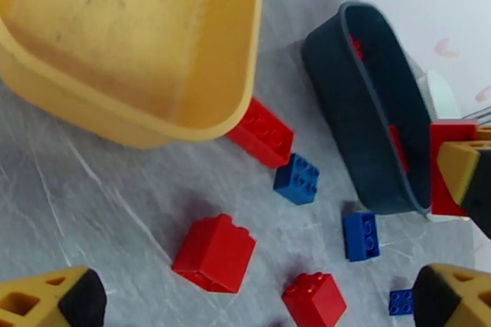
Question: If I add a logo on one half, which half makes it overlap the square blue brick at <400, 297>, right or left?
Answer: right

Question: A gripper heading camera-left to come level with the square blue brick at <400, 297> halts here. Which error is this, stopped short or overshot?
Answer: overshot

